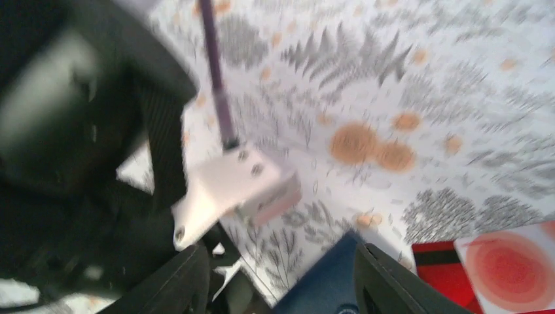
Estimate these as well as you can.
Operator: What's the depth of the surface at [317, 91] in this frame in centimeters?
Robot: 32.3cm
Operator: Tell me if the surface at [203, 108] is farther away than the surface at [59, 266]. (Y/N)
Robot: Y
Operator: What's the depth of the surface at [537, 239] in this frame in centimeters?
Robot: 20.5cm
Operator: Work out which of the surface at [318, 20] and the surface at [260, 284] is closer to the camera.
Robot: the surface at [260, 284]
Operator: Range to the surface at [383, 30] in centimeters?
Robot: 32.8cm
